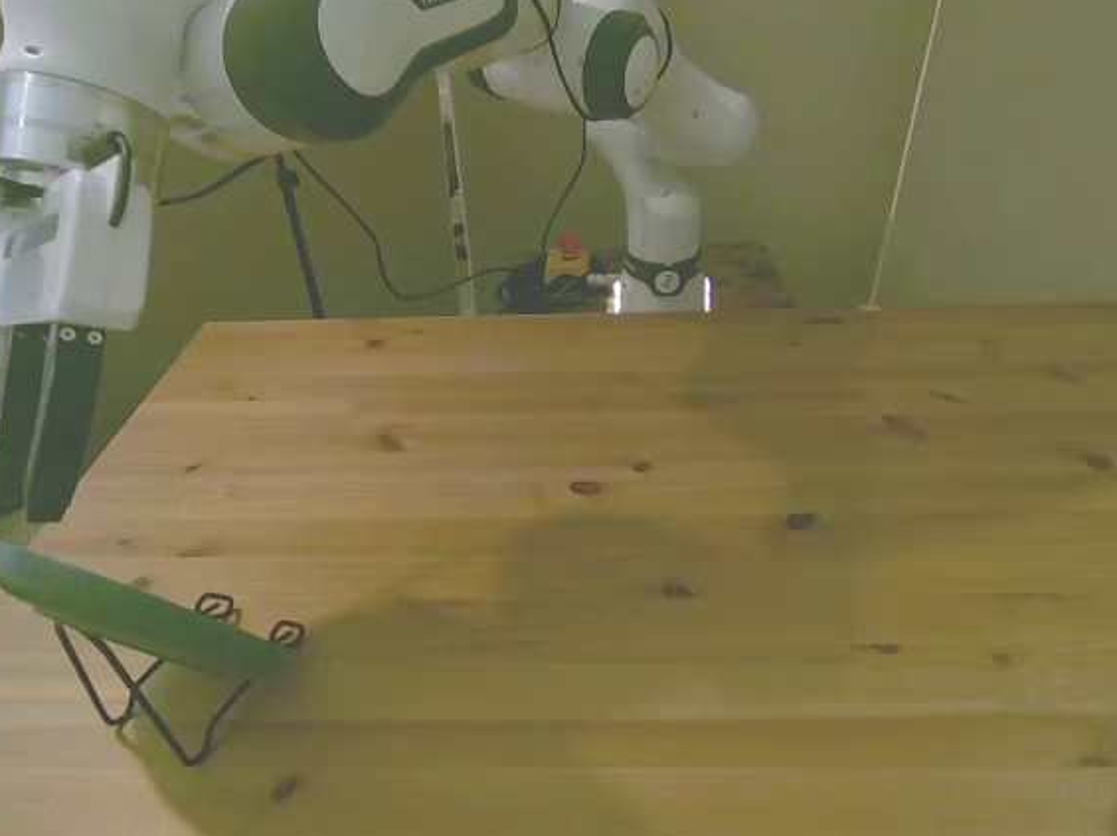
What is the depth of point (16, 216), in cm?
43.8
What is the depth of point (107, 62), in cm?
40.5
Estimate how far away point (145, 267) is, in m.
0.368
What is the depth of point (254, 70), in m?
0.413
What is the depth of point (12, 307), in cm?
41.9
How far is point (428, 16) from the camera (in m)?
0.488
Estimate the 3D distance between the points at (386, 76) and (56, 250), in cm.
19.6
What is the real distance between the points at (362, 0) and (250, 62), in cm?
7.1
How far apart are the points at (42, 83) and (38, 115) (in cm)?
1.6
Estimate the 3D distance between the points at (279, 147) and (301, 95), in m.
0.067
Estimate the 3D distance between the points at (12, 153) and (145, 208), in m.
0.083
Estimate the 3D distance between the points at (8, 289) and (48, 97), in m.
0.112
